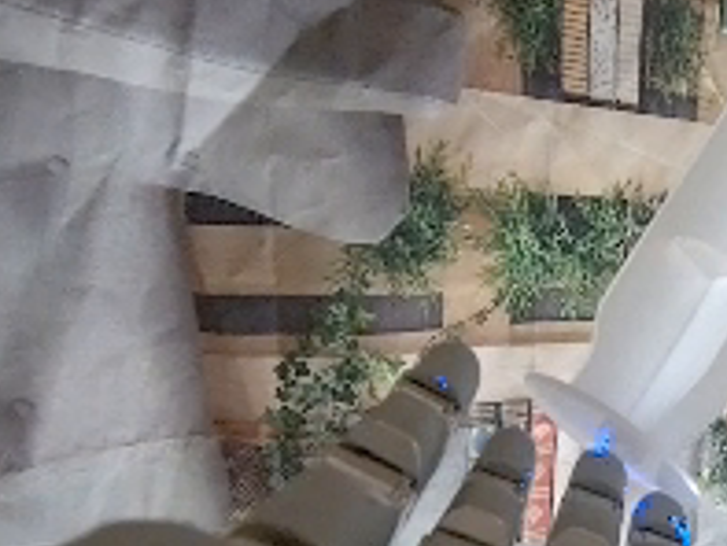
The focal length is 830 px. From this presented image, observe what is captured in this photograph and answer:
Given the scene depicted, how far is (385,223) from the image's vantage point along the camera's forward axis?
0.716m

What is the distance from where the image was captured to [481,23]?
728mm

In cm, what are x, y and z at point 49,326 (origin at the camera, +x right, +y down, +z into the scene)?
(-20.5, 4.2, 67.9)

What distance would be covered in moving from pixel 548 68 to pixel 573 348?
9.44 inches

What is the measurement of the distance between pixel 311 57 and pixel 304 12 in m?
0.029

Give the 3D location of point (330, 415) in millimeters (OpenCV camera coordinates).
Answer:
(-23, 110, 721)

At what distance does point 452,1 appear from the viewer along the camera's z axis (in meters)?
0.725

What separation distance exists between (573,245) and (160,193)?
1.132ft

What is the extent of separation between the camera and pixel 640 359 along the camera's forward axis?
0.170 m

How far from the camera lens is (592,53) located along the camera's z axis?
76.7 centimetres

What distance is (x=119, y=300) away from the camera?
69.9 cm

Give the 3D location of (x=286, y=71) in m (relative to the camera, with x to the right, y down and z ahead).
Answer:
(-0.046, -0.136, 0.721)

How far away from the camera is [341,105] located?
0.717 metres

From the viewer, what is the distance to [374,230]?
0.717 m

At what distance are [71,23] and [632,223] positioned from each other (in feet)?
1.545

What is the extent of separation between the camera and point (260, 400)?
724mm
